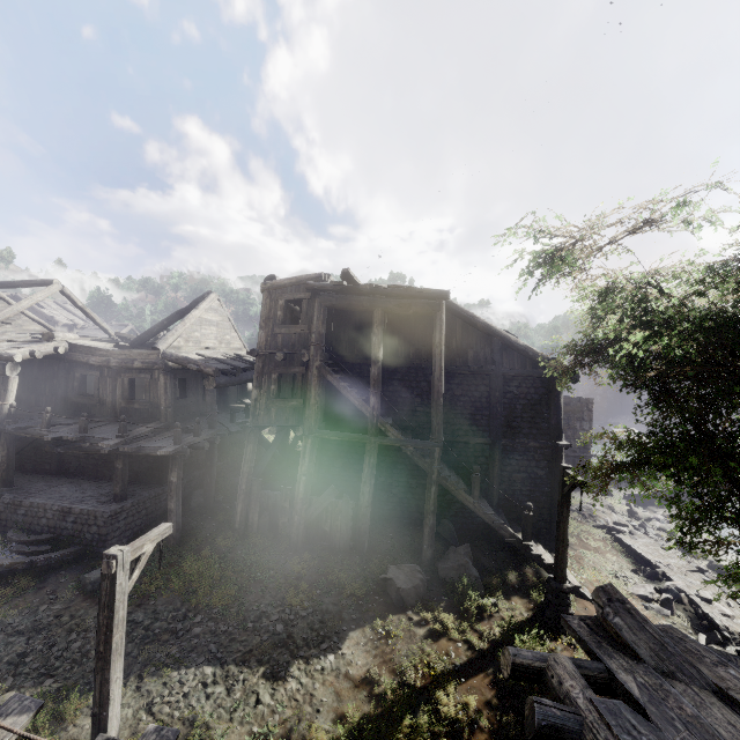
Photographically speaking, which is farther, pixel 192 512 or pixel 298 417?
pixel 192 512

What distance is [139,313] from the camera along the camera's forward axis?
5950cm

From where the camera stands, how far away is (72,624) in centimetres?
994

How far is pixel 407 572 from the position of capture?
12.1 metres

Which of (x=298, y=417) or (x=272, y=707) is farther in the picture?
(x=298, y=417)

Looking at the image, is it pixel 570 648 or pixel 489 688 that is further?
pixel 570 648

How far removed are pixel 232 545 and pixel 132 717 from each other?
217 inches

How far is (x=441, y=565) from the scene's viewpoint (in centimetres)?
1285

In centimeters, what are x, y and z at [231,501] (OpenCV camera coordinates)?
(-599, 569, 1605)

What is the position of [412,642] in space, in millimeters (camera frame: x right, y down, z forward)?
(1158, 7474, 10156)

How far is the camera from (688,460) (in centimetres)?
802

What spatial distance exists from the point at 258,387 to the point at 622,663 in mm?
12438

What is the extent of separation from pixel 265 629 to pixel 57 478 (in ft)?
39.1

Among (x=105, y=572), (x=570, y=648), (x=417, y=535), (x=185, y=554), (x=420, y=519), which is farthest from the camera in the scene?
(x=420, y=519)

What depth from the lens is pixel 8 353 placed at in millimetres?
13805

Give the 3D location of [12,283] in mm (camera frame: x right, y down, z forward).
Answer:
(-20477, -4929, 21172)

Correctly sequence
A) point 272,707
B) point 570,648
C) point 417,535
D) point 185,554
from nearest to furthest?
point 272,707 < point 570,648 < point 185,554 < point 417,535

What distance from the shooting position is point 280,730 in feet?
25.9

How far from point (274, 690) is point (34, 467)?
585 inches

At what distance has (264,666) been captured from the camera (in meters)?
9.18

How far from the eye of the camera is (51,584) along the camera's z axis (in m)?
11.2

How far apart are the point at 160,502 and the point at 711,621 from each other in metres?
20.0

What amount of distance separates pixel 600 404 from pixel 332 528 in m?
64.6
